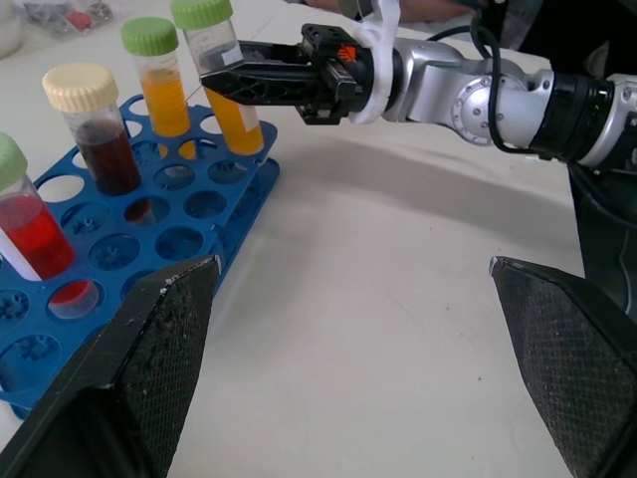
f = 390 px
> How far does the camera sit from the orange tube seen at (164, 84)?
27.1cm.
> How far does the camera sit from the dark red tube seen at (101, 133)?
22.4cm.
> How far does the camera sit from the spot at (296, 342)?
24.9cm.
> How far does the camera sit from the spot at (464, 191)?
35.9cm.
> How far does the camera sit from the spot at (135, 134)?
31.2cm.
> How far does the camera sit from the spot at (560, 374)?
7.3cm.
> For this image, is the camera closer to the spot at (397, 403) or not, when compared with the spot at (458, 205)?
Yes.
